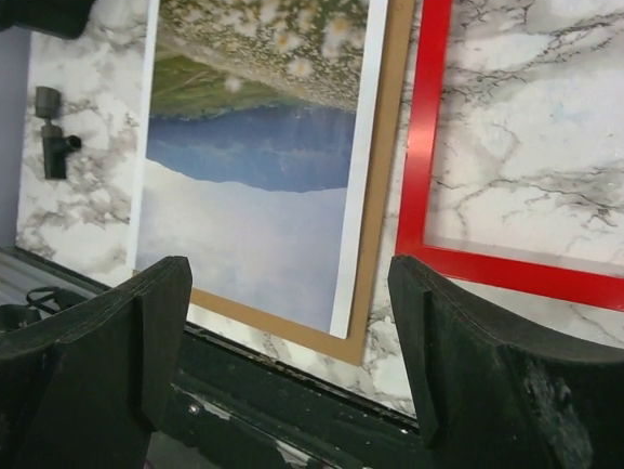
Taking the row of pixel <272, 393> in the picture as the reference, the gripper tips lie above it.
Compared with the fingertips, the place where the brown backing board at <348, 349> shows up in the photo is lower.
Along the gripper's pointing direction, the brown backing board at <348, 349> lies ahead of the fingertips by 6.4 cm.
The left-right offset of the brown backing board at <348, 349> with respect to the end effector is 4.3 cm right.
